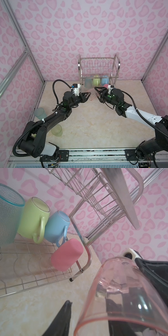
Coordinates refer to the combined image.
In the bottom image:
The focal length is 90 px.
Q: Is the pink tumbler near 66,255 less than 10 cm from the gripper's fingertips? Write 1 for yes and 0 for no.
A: 0
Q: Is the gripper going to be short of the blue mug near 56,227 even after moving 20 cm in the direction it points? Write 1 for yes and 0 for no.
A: 1
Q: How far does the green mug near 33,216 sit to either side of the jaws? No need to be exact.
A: left: 15 cm
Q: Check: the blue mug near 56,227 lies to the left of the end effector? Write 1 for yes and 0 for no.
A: 1
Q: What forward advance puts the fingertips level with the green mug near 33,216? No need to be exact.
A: 22 cm
